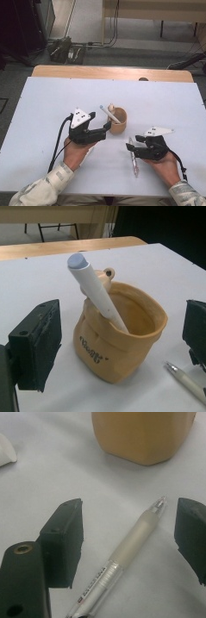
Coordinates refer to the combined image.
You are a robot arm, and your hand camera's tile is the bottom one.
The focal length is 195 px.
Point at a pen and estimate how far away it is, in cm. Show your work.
Location: (123, 555)
Edges: (110, 556), (127, 568)
Apparent size = sqrt((127 - 110)^2 + (568 - 556)^2) = 21 px
Real size ≈ 1.2 cm
Distance from the camera = focal length * real size / apparent size = 195 * 1.2 / 21 = 11.1 cm
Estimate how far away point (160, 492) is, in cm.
13.8
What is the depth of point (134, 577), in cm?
11.3
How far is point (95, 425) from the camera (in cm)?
14.0
